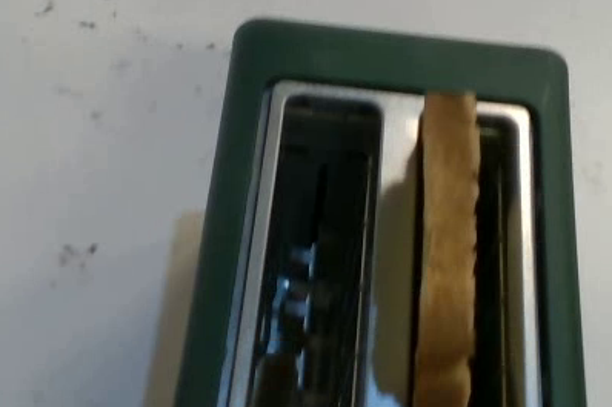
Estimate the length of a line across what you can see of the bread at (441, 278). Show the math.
Physical size: about 1.4 cm
Edge pixels: (421, 278), (474, 280)
Size in pixels = sqrt((474 - 421)^2 + (280 - 278)^2) = 53 px
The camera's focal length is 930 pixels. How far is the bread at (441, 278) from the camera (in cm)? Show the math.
Distance from the camera = focal length * physical size / size in pixels = 930 * 1.4 / 53 = 24.6 cm
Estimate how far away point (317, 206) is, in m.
0.384
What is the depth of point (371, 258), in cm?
30.2
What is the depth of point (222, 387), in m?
0.271
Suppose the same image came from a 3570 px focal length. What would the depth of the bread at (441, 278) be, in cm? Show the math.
Distance from the camera = focal length * physical size / size in pixels = 3570 * 1.4 / 53 = 94.3 cm
